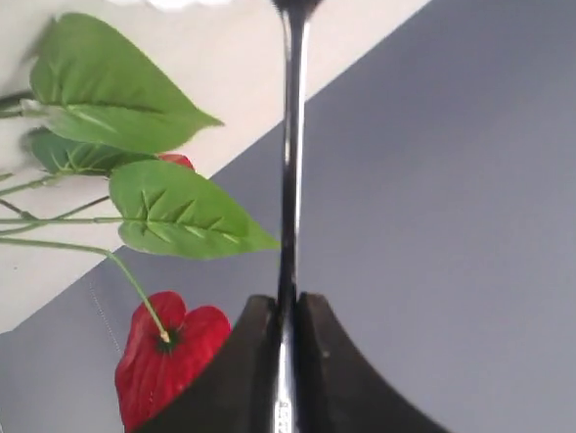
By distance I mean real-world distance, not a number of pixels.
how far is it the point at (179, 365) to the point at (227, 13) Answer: Looks like 21.9cm.
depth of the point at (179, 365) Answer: Close to 31.3cm.
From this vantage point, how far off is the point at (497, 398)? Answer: Maybe 63.0cm.
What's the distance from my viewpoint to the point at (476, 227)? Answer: Maybe 63.0cm.
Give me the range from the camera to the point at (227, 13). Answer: Close to 27.8cm.
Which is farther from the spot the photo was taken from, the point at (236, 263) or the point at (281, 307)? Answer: The point at (236, 263) is more distant.
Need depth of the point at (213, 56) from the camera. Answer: Roughly 31.0cm.
